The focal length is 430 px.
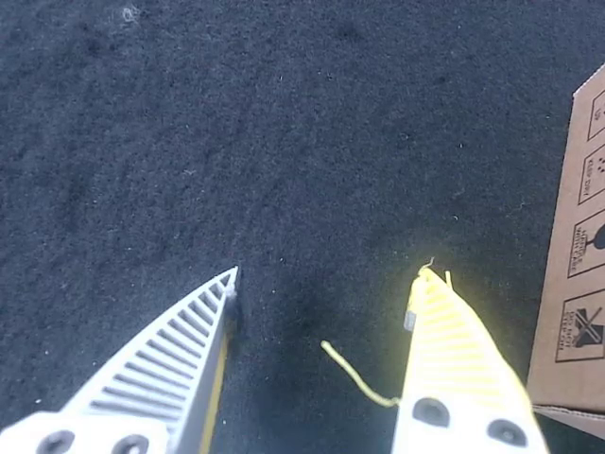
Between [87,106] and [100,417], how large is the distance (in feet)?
0.607

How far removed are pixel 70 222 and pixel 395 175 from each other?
148 mm

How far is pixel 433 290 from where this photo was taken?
0.400ft

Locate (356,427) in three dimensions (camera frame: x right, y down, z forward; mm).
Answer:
(24, 76, 159)

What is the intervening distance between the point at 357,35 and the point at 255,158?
3.84 inches

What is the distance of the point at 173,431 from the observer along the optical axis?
77mm

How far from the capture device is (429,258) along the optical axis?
185mm

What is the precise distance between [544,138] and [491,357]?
0.158 meters

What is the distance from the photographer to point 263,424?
158 millimetres

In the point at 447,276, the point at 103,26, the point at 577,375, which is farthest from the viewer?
the point at 103,26

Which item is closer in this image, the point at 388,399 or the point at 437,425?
the point at 437,425

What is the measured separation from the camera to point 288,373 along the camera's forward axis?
0.543 feet

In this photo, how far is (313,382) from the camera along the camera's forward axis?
0.165m

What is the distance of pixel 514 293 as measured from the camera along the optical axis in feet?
0.590

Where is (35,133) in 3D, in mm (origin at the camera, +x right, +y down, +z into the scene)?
(-126, -43, 212)

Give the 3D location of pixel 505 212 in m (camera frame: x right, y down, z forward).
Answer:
(0.096, -0.004, 0.194)

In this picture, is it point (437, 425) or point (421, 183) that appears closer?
point (437, 425)

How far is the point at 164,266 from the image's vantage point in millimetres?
182

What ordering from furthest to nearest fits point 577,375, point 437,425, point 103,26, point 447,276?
point 103,26
point 447,276
point 577,375
point 437,425

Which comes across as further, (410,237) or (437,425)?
(410,237)

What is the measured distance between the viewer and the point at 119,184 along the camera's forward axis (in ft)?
0.652

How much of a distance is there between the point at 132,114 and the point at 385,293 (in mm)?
149

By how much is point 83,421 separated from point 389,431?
0.394ft
